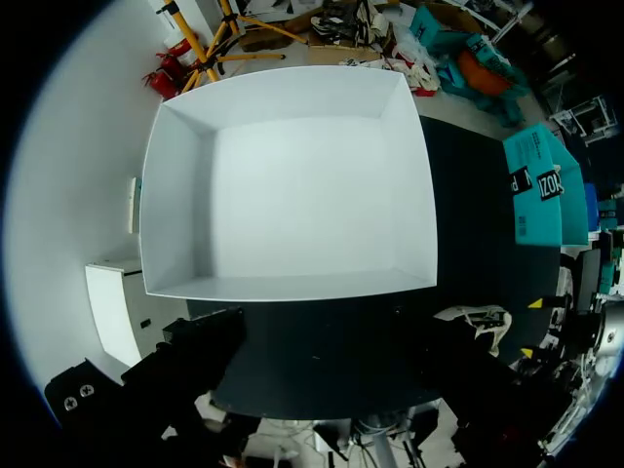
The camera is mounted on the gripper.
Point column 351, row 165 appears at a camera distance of 34.2 cm.
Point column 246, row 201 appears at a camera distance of 34.2 cm.
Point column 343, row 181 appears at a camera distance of 34.2 cm.
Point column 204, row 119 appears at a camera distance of 29.1 cm.
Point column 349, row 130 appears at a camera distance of 34.0 cm.
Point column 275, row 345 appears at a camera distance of 34.7 cm.
